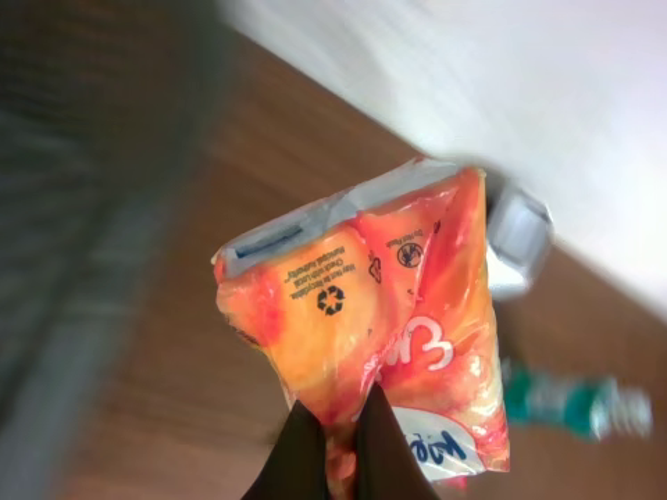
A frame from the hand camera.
lens-to-point <313, 132> distance (inches) = 21.7
nearer item, point <424, 115> vs point <159, 56> = point <159, 56>
point <20, 317> camera depth (inches) = 14.1
Euclidean distance point <174, 225> to point <217, 140> (inches) = 4.2
point <217, 140> depth from viewpoint (inches) = 19.5
point <424, 115> to point <313, 132> straight line (inches) = 5.6
camera-to-point <443, 53> distance (inches) = 18.3
